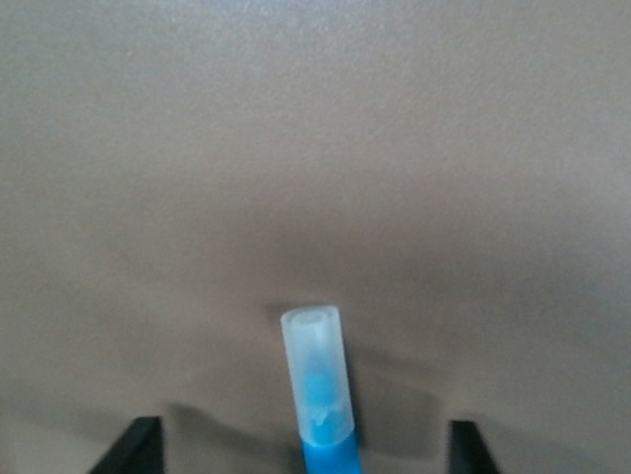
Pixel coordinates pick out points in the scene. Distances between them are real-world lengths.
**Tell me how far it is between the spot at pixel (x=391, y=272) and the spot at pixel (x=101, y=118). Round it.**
around 9 centimeters

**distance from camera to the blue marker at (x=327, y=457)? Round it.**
around 15 centimeters

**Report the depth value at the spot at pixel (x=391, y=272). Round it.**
around 15 centimeters

